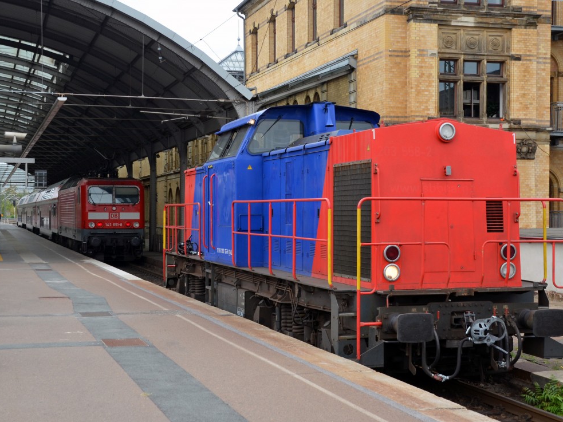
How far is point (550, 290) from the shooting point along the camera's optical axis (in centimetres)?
1401

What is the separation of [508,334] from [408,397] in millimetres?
1963

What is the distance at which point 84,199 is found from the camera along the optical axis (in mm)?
25557

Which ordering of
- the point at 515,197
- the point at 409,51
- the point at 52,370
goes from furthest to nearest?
the point at 409,51 → the point at 515,197 → the point at 52,370

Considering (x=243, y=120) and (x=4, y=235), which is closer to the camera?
(x=243, y=120)

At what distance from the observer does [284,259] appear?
962 cm

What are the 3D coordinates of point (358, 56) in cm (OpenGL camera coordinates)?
(257, 513, -2150)

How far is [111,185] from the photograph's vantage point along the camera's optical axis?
86.3 ft

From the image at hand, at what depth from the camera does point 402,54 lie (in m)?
20.1

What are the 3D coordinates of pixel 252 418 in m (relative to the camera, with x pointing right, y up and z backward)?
(-0.22, -1.60, -4.98)

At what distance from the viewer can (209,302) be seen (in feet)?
39.3

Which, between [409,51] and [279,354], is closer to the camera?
[279,354]

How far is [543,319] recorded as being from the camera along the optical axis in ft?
22.9

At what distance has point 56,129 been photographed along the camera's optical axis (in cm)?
3877

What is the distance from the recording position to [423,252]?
7037mm

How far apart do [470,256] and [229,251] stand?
14.1ft

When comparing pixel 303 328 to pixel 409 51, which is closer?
pixel 303 328

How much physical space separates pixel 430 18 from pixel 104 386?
56.5 feet

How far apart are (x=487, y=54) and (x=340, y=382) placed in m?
17.2

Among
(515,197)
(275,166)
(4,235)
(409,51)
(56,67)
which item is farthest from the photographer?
(4,235)

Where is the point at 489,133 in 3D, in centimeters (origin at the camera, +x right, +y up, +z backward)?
(248, 92, -772)

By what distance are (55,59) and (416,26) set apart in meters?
16.2

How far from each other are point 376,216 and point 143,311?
4.98m
